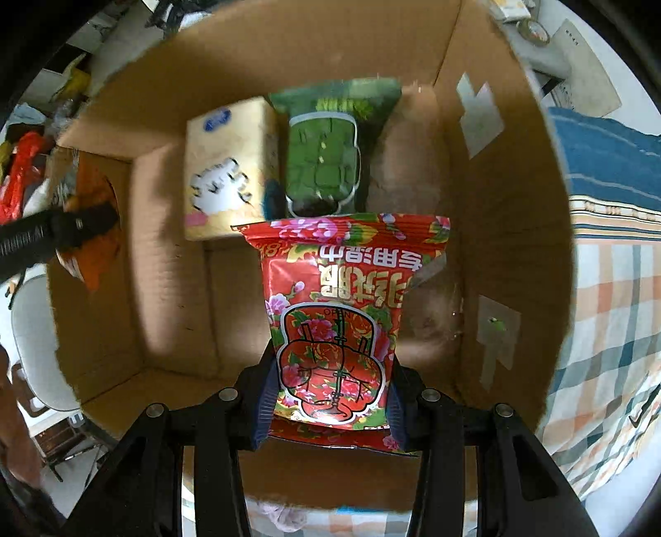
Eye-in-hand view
Prompt: Tell me the distance from the viewpoint to the red floral pack @ x=335, y=314.
A: 2 inches
B: 4 inches
C: 7 inches
D: 1 inch
Response: B

Prompt: Range to the point at x=254, y=109?
A: 11 inches
B: 3 inches
C: 24 inches
D: 5 inches
Response: D

Prompt: Distance of the point at x=439, y=321 from the lens?
A: 7 inches
B: 14 inches
Response: A

Prompt: Relative to the point at x=278, y=263, how far back does the point at x=207, y=134 sit?
A: 4 inches
B: 2 inches
Response: B

